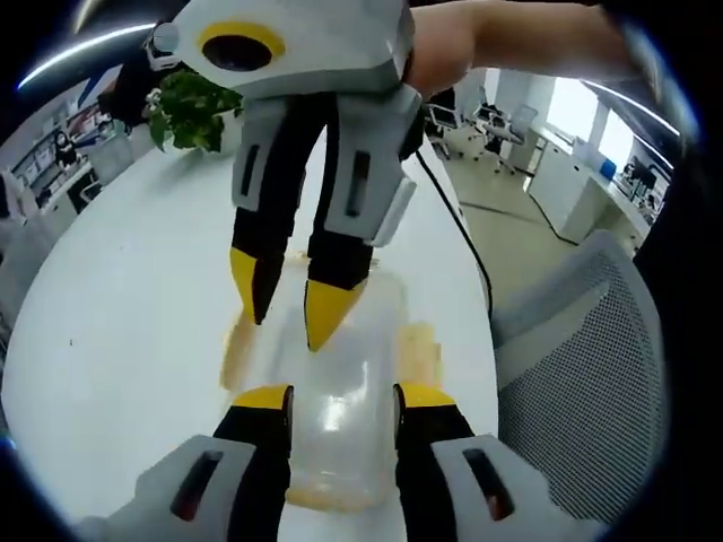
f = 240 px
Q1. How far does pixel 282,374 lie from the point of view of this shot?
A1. About 19.9 cm.

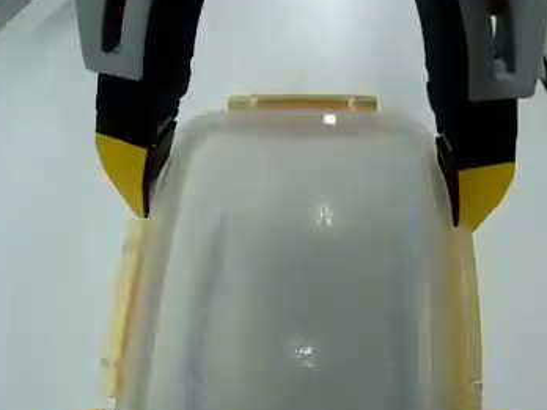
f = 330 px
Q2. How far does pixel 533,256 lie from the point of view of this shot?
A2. About 15.3 cm.

